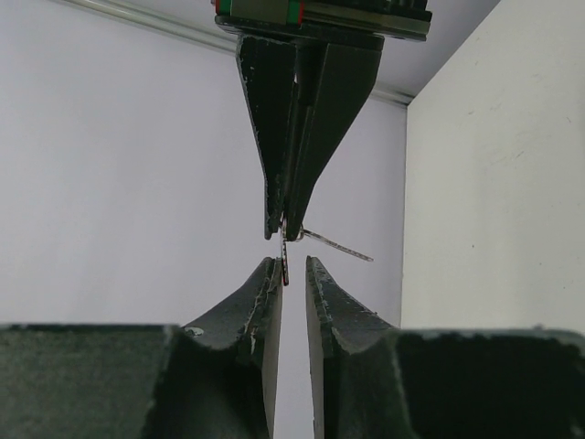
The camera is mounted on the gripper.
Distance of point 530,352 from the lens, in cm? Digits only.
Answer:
3
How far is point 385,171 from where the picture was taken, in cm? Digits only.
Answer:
79
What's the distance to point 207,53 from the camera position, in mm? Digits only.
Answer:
783
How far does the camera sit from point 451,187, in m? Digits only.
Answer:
0.59
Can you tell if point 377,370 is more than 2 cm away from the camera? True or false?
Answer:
True.
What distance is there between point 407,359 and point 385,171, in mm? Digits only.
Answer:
798
